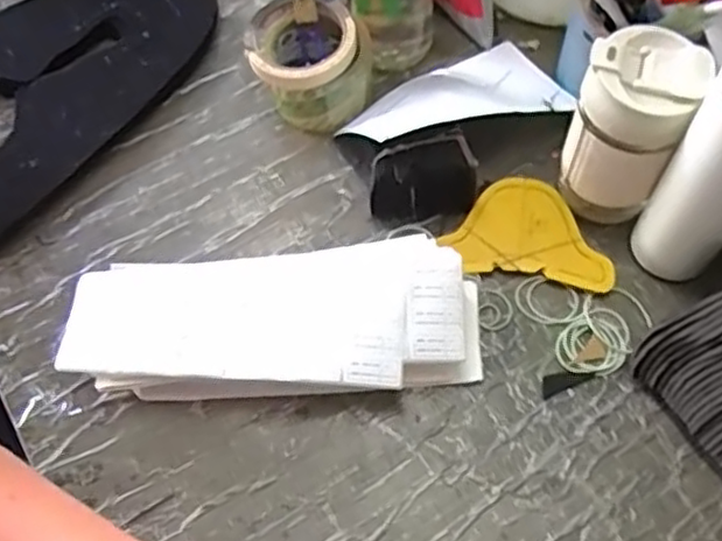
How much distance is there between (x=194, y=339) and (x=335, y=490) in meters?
0.15

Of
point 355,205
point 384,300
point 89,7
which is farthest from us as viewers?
point 89,7

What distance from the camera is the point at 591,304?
1.951ft

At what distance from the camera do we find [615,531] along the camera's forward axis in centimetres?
52.2

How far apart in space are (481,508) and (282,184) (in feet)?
1.03

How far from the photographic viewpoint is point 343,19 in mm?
634

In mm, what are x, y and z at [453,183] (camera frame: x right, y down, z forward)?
(74, -70, 606)

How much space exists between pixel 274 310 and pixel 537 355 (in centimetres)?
20.4

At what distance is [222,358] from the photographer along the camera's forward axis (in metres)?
0.55

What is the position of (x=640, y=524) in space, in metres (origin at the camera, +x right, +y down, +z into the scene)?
(0.193, 0.175, 0.523)

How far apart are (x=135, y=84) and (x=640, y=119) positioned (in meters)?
0.44

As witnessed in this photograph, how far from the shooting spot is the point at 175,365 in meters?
0.55

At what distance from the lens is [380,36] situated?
0.71m

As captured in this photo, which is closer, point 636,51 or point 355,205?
point 636,51

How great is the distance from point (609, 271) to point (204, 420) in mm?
335

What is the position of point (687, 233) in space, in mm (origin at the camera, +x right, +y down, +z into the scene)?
(233, -26, 536)

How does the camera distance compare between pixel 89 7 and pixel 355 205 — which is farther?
pixel 89 7

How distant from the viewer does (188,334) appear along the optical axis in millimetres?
561

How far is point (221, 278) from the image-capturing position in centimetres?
58.1

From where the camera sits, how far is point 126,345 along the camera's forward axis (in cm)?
55.7

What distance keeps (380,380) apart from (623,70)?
271 millimetres

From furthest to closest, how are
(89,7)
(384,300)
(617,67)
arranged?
(89,7) → (384,300) → (617,67)

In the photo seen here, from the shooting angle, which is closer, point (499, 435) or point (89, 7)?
point (499, 435)
